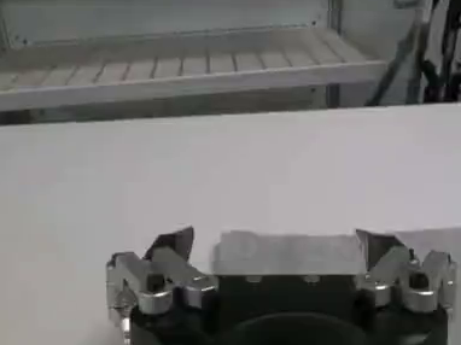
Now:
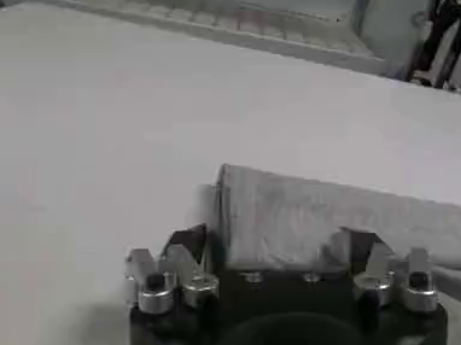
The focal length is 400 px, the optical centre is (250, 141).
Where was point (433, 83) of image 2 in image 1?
[439, 69]
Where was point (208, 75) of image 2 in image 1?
[184, 192]
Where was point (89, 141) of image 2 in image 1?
out of view
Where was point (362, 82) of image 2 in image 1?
[383, 125]
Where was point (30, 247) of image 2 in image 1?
out of view
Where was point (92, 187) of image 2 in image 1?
out of view
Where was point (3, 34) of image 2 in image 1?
out of view
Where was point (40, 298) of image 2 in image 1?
out of view
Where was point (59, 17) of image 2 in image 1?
out of view
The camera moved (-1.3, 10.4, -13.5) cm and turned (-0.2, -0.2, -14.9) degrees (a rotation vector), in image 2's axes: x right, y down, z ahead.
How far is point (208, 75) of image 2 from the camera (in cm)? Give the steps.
Same point in image 1: (184, 192)
Lens distortion: small
Without the rotation = (184, 192) rotated by (0.2, 0.2, 14.9) degrees = (175, 172)
Shift in y = 172 − 75 = 97 px
Pixels from centre = 172 − 141 = 31 px
Depth = (focal length × move down − pixels from centre × move ahead) ÷ shift = (400 × 10.4 − 31 × (-13.5)) ÷ 97 = (4160 − (-418.5)) ÷ 97 = 4578.5 ÷ 97 = 47.2 cm
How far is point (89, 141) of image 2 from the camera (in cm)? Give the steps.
Same point in image 1: out of view, so can't triangulate
Depth ≈ 29.4 cm
